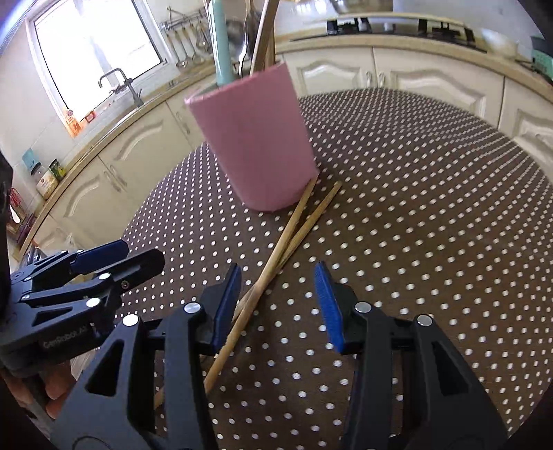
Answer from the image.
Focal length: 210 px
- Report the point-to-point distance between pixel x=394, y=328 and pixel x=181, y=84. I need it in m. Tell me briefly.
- Roughly 1.172 meters in a straight line.
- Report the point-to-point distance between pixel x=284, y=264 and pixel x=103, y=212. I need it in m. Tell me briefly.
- Roughly 1.134 meters in a straight line.
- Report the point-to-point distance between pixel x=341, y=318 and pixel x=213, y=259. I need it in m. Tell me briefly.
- Roughly 0.142 meters in a straight line.
